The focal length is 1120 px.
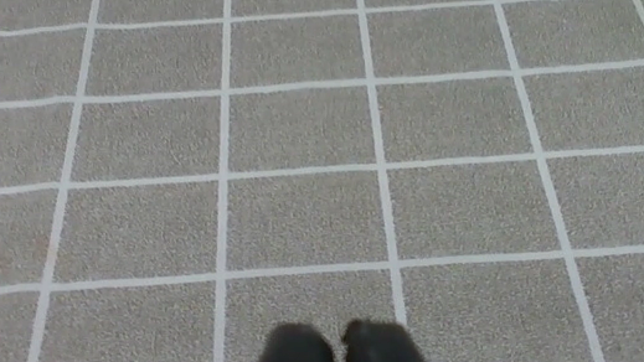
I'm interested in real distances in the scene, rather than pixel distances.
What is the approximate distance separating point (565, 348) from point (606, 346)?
0.011m

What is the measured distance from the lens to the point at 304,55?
38.3 centimetres

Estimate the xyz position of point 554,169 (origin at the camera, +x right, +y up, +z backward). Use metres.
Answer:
(0.070, 0.004, -0.341)

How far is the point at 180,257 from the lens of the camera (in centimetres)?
32.0

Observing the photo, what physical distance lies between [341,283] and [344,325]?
1.5 cm

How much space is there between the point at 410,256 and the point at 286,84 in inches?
3.35

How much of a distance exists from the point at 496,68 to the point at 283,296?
0.118 meters

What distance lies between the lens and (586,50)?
14.98 inches

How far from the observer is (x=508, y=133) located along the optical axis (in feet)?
1.158

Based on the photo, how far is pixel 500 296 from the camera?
30.7 cm

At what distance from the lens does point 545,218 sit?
32.6cm

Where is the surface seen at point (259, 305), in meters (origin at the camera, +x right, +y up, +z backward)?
(-0.017, -0.034, -0.307)

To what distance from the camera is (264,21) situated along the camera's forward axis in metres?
0.397

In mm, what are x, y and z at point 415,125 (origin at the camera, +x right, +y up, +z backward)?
(30, 18, -356)

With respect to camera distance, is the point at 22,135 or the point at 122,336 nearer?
the point at 122,336

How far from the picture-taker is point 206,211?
13.09 inches

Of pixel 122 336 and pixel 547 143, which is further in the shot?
pixel 547 143

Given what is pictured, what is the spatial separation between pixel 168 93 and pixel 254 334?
0.105 metres

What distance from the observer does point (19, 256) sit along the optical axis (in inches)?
12.67

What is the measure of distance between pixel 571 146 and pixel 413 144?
49 mm
